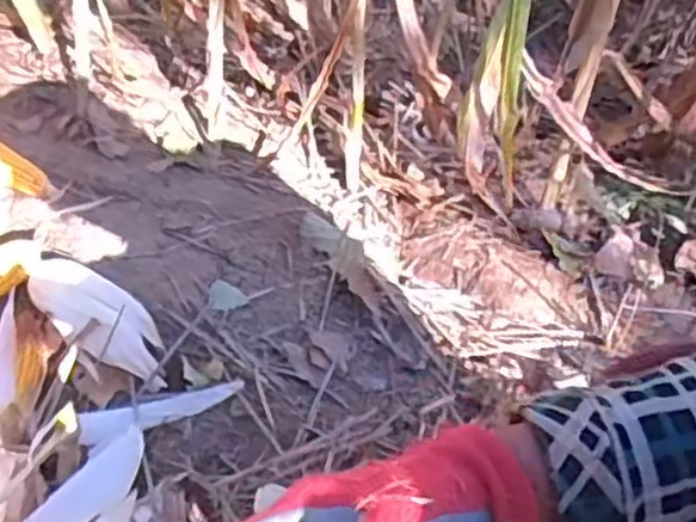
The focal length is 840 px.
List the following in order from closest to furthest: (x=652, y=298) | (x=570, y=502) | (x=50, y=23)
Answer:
(x=570, y=502)
(x=652, y=298)
(x=50, y=23)

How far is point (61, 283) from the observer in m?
0.933

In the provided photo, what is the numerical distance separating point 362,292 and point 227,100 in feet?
1.452

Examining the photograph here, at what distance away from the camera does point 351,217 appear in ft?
3.836

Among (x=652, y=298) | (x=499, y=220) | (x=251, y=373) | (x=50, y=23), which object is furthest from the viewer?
(x=50, y=23)

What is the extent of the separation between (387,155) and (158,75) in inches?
20.36

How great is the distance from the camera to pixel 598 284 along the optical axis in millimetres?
1055

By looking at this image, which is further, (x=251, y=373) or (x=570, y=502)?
(x=251, y=373)

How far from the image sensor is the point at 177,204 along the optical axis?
1.141 m

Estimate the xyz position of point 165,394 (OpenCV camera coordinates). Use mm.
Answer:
(-191, 139, 873)

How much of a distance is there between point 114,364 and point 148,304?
10.2cm

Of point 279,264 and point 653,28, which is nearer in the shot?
point 279,264

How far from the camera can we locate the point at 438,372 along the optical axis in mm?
975

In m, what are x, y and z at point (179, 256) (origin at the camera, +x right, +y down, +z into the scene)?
(-0.212, -0.006, 1.048)

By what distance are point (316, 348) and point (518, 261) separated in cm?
29.9

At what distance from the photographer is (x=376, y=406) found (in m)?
0.935

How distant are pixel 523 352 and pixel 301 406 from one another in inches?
10.53

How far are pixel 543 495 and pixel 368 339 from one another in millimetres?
639

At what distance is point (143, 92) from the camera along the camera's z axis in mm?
1392

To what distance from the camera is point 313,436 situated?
87.9cm

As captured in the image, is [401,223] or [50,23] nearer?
[401,223]

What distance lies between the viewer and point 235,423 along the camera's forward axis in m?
0.880

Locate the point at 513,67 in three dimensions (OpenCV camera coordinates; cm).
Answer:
(20.7, -24.2, 104.9)
